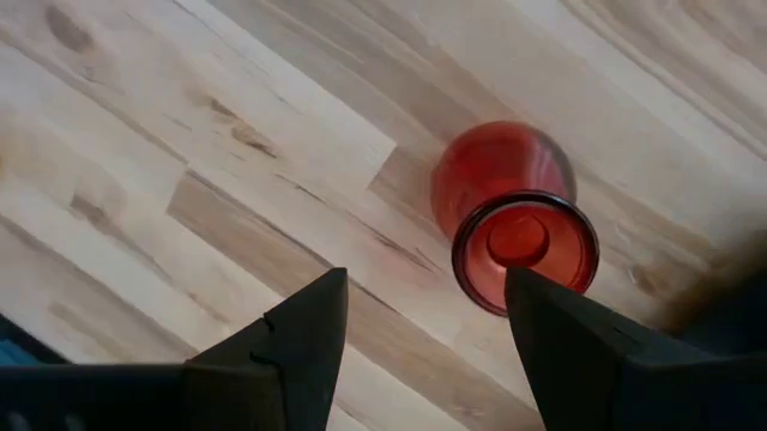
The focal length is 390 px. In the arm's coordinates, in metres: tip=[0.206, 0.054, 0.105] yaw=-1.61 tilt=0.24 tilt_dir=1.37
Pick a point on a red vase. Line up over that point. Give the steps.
Red vase: at (509, 196)
Going straight down, the gripper lands at: (459, 183)
Offset right in the image ≈ 0.021 m
Offset up in the image ≈ 0.020 m, after correcting for the viewing angle (in raw pixels, the point is below the landing spot)
Image right, in the arm's axes = (cos(yaw), sin(yaw)) = (cos(-1.61), sin(-1.61)) = (-0.039, -0.999)
Image up, in the arm's axes = (-sin(yaw), cos(yaw)) = (0.999, -0.039)
Move = offset right × image right + offset up × image up = 0.021 × (-0.039, -0.999) + 0.020 × (0.999, -0.039) = (0.019, -0.022) m
Goal = tip + move = (0.206, 0.054) + (0.019, -0.022) = (0.225, 0.032) m
Distance to move = √(0.019² + (-0.022)²) = 0.029 m
Already lined up (within 0.02 m)? 0.029 ≥ 0.02, so no
